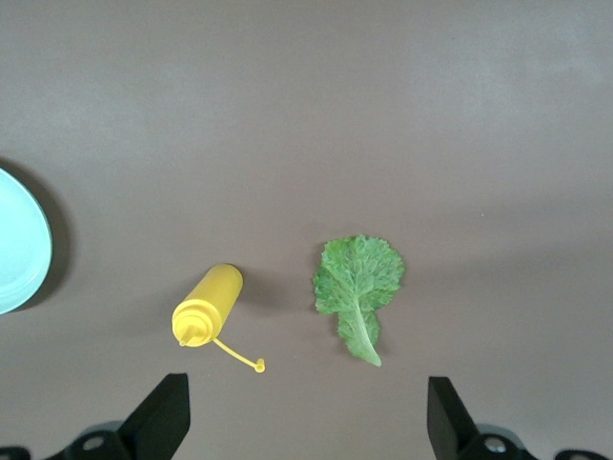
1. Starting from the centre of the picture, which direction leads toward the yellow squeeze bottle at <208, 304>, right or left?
left
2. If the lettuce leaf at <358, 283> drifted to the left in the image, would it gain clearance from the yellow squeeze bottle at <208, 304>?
no
